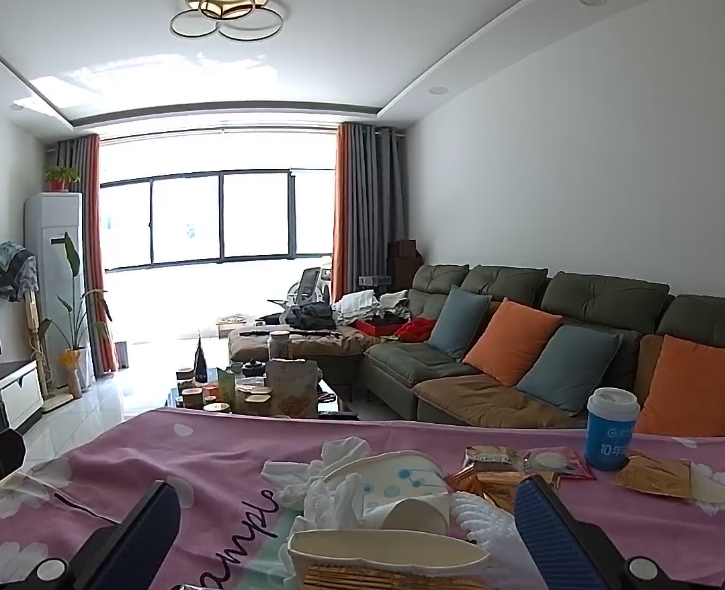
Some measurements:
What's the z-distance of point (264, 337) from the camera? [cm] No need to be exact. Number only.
255

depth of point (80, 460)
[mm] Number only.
319

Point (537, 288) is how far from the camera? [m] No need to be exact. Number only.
1.97

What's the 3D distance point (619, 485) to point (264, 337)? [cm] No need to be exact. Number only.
241

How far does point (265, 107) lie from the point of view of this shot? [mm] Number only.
3226

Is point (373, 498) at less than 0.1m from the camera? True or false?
False

